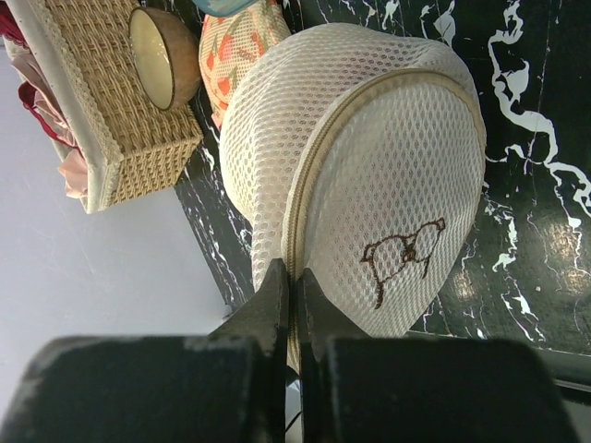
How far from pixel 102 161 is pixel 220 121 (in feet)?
0.581

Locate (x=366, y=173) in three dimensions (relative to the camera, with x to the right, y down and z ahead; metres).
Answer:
(0.027, -0.021, 0.148)

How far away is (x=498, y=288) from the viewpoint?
0.291 m

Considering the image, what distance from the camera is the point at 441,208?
0.183 meters

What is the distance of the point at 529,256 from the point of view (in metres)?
0.261

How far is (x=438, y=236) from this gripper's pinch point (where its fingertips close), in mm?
84

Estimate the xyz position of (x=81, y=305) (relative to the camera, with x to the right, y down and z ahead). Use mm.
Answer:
(-441, 163, 726)

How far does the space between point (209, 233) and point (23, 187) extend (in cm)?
36.4

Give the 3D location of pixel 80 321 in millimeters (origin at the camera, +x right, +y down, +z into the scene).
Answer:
(-441, 194, 723)

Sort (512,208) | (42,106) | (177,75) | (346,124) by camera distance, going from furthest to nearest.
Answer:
(42,106)
(177,75)
(512,208)
(346,124)

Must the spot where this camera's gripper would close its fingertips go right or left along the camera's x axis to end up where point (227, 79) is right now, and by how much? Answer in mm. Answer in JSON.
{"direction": "left", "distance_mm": 74}

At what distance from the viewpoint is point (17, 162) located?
0.692m

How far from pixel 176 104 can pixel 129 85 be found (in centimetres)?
10.4

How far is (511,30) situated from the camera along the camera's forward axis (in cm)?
21.8

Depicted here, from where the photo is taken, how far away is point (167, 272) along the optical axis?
824 millimetres

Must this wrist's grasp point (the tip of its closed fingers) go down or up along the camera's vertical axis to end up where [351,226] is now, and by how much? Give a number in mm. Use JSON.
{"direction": "up", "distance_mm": 19}

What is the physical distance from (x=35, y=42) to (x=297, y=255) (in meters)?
0.559

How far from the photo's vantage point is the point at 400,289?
177 mm

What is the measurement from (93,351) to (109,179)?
596mm

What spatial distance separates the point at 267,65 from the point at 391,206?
0.300 feet

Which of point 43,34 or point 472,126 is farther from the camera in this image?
point 43,34

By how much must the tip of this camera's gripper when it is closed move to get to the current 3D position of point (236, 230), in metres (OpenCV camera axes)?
(-0.107, -0.011, 0.484)

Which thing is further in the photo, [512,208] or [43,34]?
[43,34]

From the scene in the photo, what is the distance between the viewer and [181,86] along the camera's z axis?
0.467m

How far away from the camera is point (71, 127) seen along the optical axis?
1.575 ft

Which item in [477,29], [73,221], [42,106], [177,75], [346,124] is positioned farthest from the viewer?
[73,221]

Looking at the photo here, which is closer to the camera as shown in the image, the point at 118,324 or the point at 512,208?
the point at 512,208
